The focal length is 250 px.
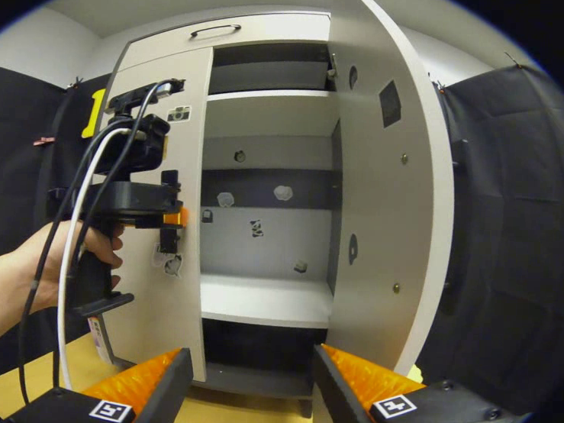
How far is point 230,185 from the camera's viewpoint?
68.2 cm

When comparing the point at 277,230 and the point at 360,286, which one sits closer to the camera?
the point at 360,286

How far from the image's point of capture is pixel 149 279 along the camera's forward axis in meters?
0.391

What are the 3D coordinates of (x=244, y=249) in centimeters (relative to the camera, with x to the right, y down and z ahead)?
(-10.6, 12.2, 68.2)

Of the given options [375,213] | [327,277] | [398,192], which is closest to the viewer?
[398,192]

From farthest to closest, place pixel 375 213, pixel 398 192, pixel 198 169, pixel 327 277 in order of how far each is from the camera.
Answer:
pixel 327 277
pixel 198 169
pixel 375 213
pixel 398 192

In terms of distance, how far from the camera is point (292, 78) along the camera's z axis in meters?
0.595

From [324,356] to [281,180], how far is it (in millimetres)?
586

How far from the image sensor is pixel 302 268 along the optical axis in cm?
67.3

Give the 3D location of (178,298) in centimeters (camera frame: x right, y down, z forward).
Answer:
(-18.7, 17.7, 38.9)

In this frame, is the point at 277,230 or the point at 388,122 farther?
the point at 277,230

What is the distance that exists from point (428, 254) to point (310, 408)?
60.6cm

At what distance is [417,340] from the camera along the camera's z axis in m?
0.118

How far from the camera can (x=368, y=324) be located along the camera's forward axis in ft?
0.650

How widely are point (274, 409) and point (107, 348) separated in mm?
476

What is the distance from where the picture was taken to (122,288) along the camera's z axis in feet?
1.307

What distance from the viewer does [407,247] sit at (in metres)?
0.149

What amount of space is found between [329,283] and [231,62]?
0.680 meters

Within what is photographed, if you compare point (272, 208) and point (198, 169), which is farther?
point (272, 208)

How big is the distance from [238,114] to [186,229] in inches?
12.63

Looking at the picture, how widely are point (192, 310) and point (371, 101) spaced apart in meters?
0.451

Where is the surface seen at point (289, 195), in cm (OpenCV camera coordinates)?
(2.2, -5.2, 67.4)

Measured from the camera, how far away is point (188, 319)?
15.36 inches
